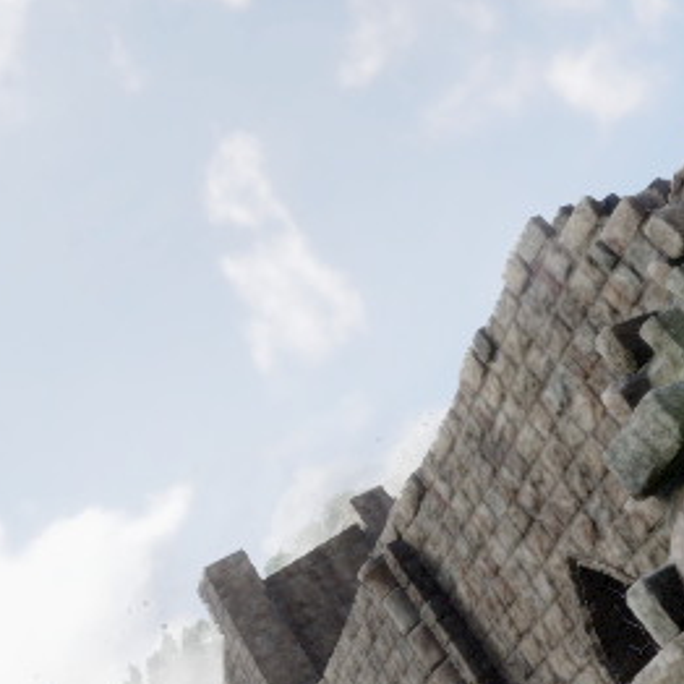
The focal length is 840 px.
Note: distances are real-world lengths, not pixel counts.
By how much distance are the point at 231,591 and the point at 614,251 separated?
60.5 feet

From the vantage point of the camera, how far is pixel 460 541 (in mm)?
13864

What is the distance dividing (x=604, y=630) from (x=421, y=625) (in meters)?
3.78

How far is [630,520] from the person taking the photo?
10.5 metres

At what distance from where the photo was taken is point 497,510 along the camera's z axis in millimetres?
12777

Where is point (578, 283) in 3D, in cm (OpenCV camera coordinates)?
(286, -75, 994)

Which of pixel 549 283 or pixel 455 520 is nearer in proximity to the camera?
pixel 549 283

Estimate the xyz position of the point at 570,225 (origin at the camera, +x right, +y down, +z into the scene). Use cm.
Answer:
(274, -141, 974)

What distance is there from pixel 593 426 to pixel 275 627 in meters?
16.2

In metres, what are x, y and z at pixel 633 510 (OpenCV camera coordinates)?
(3.50, 1.93, 10.32)

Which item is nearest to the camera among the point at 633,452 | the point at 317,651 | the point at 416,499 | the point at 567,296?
the point at 633,452

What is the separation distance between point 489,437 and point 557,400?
170 cm

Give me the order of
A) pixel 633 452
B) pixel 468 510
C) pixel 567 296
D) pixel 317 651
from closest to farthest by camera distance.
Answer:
pixel 633 452 < pixel 567 296 < pixel 468 510 < pixel 317 651

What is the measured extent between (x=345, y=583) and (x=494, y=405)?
15.6 metres

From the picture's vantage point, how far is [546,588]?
12.4 m

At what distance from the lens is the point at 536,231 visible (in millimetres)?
10174

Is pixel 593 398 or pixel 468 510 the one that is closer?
pixel 593 398

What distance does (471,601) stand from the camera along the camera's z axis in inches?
557

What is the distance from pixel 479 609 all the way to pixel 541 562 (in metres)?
2.16

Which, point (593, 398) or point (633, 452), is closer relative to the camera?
point (633, 452)

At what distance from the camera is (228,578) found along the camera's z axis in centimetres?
2517

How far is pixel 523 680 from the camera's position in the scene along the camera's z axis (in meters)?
13.6

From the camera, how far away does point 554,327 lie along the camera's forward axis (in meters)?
10.5
